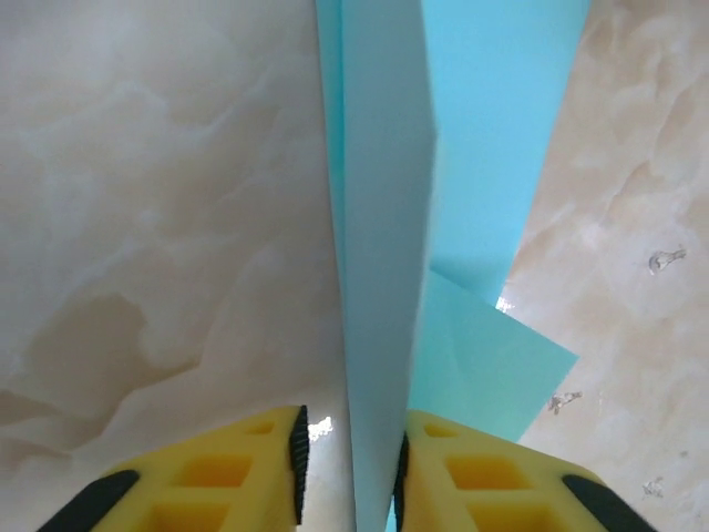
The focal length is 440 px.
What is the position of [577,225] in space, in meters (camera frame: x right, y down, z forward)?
(0.065, -0.013, 0.122)

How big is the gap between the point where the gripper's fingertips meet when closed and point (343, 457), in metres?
0.026

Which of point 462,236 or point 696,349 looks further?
point 696,349

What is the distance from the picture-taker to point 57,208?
89 millimetres

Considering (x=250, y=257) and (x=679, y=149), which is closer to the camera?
(x=250, y=257)

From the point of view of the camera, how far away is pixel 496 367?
0.121 m

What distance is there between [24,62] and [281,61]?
5.0 centimetres

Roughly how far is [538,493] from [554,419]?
82 millimetres

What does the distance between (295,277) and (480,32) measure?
74mm

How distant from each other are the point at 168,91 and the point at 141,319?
0.163 ft

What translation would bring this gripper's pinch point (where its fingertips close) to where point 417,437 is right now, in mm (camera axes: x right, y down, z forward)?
(11, -5, -18)

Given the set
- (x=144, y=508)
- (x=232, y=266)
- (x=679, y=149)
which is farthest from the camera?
(x=679, y=149)

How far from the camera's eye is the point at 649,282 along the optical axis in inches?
5.22

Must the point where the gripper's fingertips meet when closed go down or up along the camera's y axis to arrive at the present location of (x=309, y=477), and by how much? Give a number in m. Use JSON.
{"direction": "down", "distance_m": 0.020}

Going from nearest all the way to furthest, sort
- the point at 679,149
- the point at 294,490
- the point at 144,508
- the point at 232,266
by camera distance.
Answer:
the point at 144,508 → the point at 294,490 → the point at 232,266 → the point at 679,149

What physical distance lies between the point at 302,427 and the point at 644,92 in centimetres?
12.8

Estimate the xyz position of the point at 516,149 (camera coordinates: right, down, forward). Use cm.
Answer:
(4.4, -3.1, 11.3)

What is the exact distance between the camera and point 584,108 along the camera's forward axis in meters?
0.117

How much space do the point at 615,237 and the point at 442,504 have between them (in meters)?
0.104

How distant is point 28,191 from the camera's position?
0.287ft

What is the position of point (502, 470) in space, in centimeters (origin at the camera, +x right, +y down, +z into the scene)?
(2.5, 3.2, 7.0)

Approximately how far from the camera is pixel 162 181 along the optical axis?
3.68 inches

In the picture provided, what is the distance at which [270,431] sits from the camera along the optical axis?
0.078 metres

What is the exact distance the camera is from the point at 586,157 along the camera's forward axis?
12.0 centimetres

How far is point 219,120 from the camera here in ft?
0.310

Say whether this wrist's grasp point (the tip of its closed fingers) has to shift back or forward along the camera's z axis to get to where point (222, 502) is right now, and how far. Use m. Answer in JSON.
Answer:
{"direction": "back", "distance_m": 0.036}

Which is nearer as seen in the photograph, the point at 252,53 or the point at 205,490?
the point at 205,490
